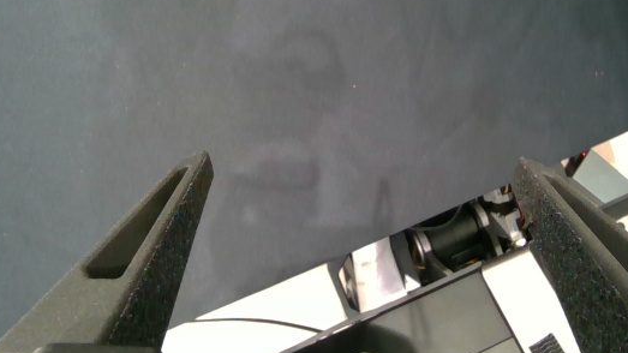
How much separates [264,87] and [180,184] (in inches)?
7.04

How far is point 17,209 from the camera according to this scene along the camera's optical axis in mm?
260

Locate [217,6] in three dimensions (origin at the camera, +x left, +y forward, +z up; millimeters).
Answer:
(65, 267, 116)

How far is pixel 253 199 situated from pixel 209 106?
7.1 cm

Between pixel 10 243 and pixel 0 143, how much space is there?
6.5cm

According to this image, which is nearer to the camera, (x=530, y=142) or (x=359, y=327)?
(x=530, y=142)

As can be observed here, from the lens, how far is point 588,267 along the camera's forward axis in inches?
3.28

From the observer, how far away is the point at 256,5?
0.888 ft

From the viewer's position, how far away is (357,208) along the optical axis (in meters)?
0.287

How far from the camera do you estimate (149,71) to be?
0.265 metres

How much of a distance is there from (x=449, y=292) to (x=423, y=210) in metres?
0.098

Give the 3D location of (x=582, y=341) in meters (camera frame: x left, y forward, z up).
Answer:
(-0.063, 0.087, -0.039)

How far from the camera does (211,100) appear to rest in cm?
27.1

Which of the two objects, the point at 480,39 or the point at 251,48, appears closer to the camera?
the point at 251,48

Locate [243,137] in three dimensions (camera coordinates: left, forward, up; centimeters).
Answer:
(4.9, 27.5, 2.7)

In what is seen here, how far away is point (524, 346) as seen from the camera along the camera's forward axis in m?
0.318

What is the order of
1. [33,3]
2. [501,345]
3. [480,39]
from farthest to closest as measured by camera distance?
[501,345], [480,39], [33,3]

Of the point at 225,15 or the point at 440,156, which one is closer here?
the point at 225,15

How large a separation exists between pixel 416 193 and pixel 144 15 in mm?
226

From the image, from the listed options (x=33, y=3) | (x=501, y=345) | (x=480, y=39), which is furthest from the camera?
(x=501, y=345)

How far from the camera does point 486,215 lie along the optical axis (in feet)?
3.055

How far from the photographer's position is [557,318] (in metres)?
0.323

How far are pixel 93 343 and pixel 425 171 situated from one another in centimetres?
25.9
